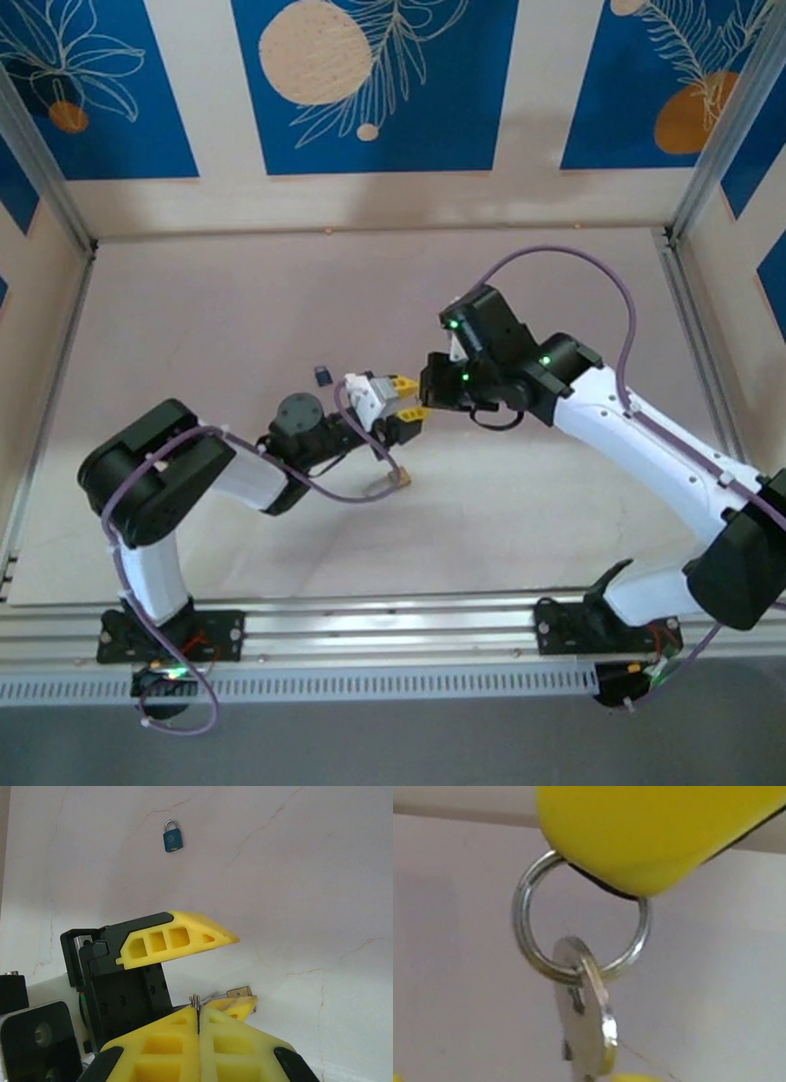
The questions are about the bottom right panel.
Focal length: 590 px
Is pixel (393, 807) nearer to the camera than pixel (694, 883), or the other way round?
Pixel (694, 883)
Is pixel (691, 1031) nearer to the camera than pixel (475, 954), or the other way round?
Pixel (691, 1031)
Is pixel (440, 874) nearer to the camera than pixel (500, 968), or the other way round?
Pixel (500, 968)
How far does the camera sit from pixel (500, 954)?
40.9 cm
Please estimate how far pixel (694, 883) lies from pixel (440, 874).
21.9 cm
